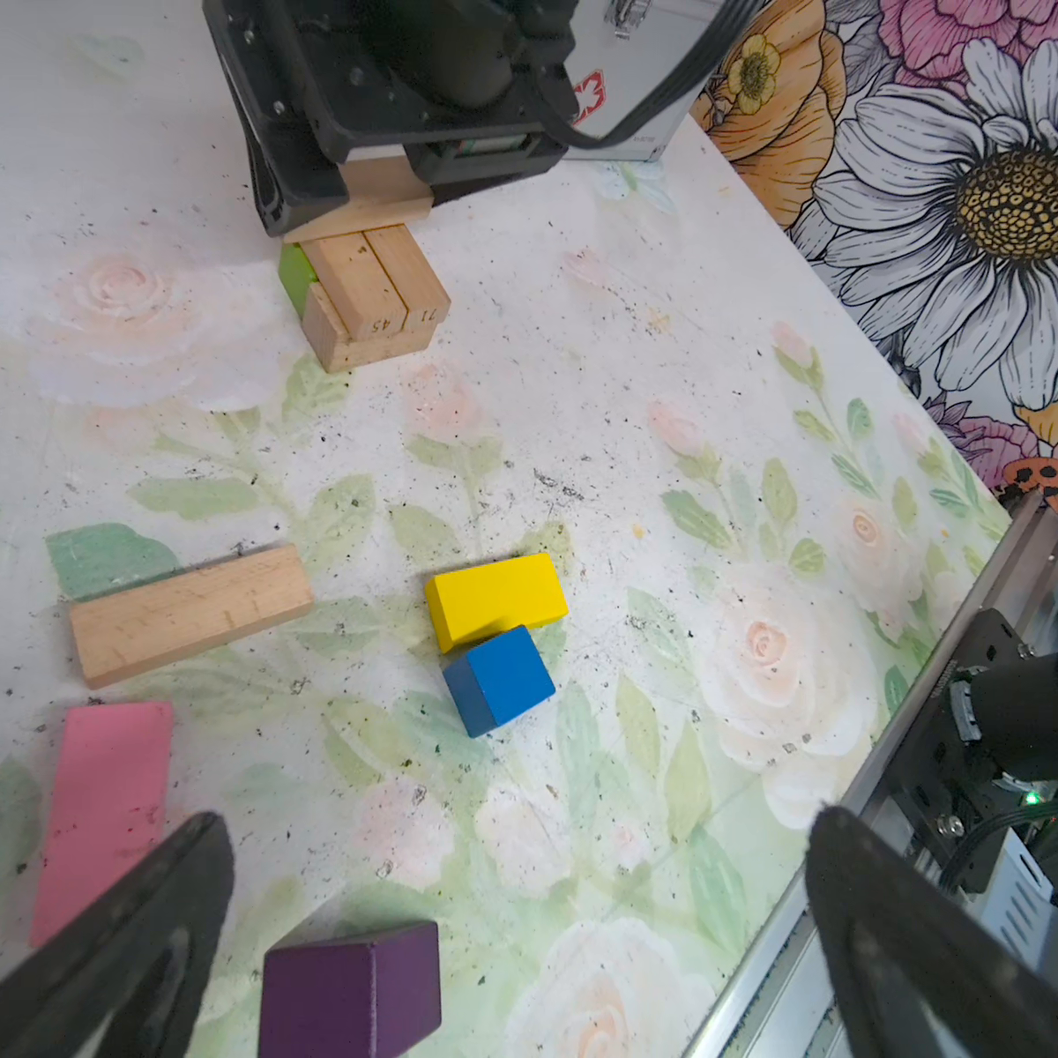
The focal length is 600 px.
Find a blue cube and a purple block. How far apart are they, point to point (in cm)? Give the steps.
Blue cube: pixel (499, 677), depth ~ 23.4 cm
Purple block: pixel (352, 990), depth ~ 17.6 cm
Difference in the image plane ~ 8.2 cm
Depth difference = 23.4 - 17.6 = 5.8 cm
Straight-line distance = sqrt(difference in the image plane**2 + depth difference**2) = sqrt(8.2**2 + 5.8**2) = 10.0 cm
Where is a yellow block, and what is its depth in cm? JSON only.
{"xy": [495, 600], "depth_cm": 26.4}
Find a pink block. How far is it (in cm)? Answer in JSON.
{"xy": [102, 816], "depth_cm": 17.8}
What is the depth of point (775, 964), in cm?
26.4
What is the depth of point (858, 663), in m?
0.368
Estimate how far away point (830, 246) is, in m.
0.631
